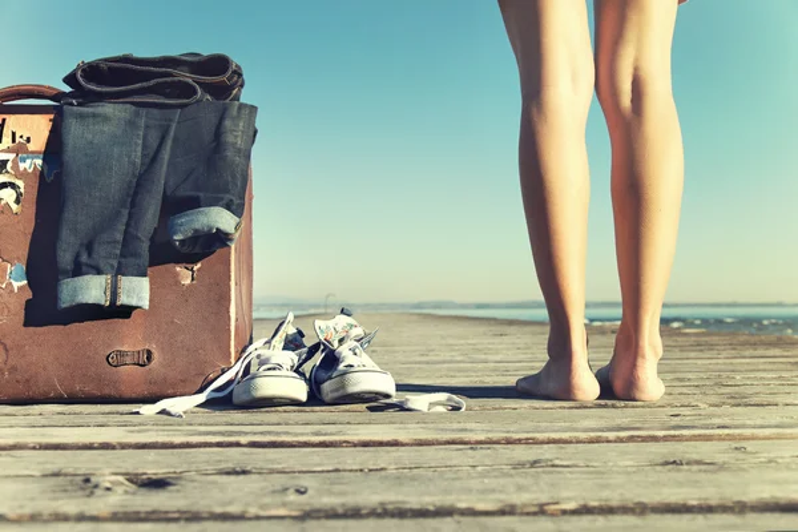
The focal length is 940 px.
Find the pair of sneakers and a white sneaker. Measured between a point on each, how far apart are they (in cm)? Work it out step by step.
Pair of sneakers: at (323, 377), depth ≈ 126.4 cm
White sneaker: at (347, 365), depth ≈ 124.1 cm
Gap in the image plane ≈ 3.8 cm
Depth gap = 126.4 − 124.1 = 2.3 cm
Total distance = √(gap in the image plane² + depth gap²) = √(3.8² + 2.3²) = 4.4 cm
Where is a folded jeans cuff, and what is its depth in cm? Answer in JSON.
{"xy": [104, 291], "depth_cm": 122.7}
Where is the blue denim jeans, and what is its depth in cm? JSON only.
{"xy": [138, 189], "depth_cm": 126.2}
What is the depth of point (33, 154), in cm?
128.2
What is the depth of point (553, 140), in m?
1.209
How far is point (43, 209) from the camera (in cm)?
127.7
